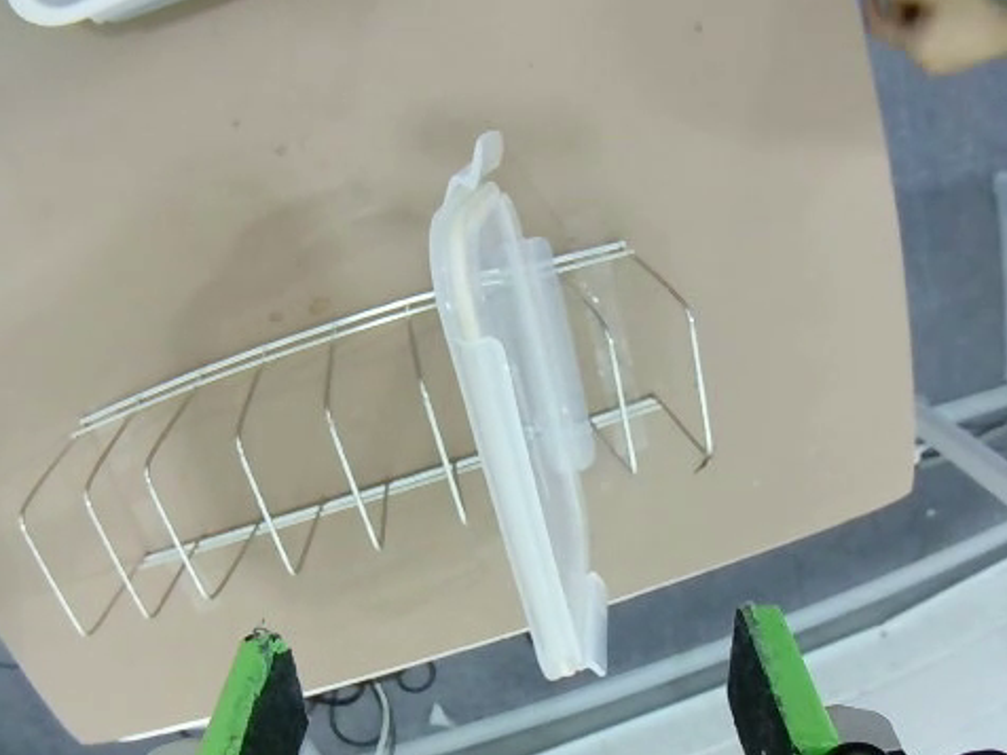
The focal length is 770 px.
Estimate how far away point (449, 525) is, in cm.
42.1
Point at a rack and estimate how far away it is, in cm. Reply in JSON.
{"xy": [360, 498], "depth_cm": 39.4}
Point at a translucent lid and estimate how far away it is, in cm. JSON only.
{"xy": [548, 550], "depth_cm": 24.8}
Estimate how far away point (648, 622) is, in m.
1.600
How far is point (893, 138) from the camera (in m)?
1.238
